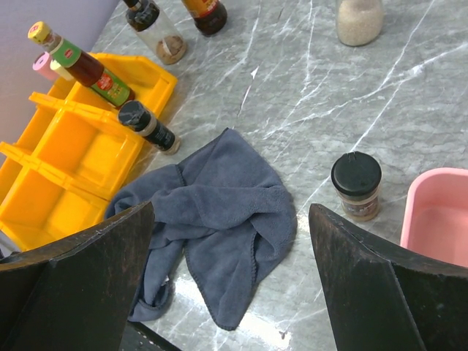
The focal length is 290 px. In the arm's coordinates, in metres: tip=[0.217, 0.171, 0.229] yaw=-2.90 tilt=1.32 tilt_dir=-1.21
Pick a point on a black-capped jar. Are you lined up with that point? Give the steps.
Black-capped jar: pixel (356, 172)
Where the gripper would land if it went straight down: (316, 260)
Offset right in the picture ≈ 0.061 m
Offset up in the picture ≈ 0.059 m
Picture right, in the arm's axes = (cos(yaw), sin(yaw)) = (cos(-2.90), sin(-2.90)) = (-0.971, -0.239)
Picture up, in the arm's axes = (-sin(yaw), cos(yaw)) = (0.239, -0.971)
Move = offset right × picture right + offset up × picture up = 0.061 × (-0.971, -0.239) + 0.059 × (0.239, -0.971) = (-0.045, -0.072) m
Goal = tip + move = (0.217, 0.171) + (-0.045, -0.072) = (0.172, 0.099) m
Length of the move = √((-0.045)² + (-0.072)²) = 0.085 m
Lined up (within 0.02 m)? 0.085 ≥ 0.02, so no
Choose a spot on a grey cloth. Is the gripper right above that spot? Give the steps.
Grey cloth: pixel (221, 202)
Where the gripper would land if it went straight down: (316, 260)
Offset right in the picture ≈ -0.109 m
Offset up in the picture ≈ 0.076 m
Picture right, in the arm's axes = (cos(yaw), sin(yaw)) = (cos(-2.90), sin(-2.90)) = (-0.971, -0.239)
Picture up, in the arm's axes = (-sin(yaw), cos(yaw)) = (0.239, -0.971)
Move = offset right × picture right + offset up × picture up = -0.109 × (-0.971, -0.239) + 0.076 × (0.239, -0.971) = (0.124, -0.048) m
Goal = tip + move = (0.217, 0.171) + (0.124, -0.048) = (0.341, 0.123) m
Length of the move = √(0.124² + (-0.048)²) = 0.133 m
Lined up (within 0.02 m)? 0.133 ≥ 0.02, so no
